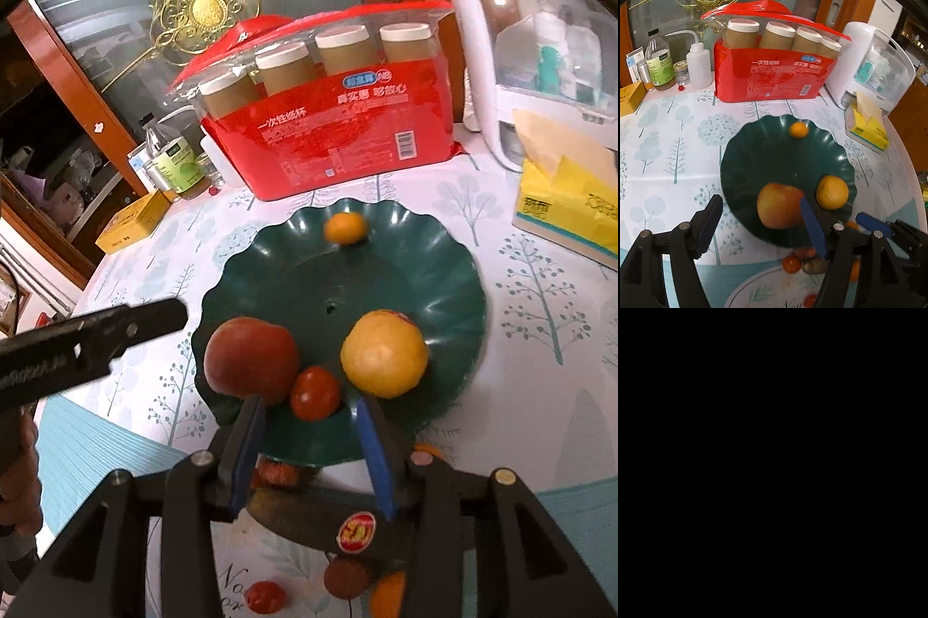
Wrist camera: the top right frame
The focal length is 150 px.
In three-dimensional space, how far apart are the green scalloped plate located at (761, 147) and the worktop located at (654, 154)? 21.1 cm.
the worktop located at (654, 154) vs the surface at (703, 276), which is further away The worktop located at (654, 154).
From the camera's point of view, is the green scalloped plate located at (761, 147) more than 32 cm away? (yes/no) No.
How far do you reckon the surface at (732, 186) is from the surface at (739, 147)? 6.9 cm.
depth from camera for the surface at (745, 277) 14.9 cm.
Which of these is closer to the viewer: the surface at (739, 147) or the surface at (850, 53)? The surface at (739, 147).
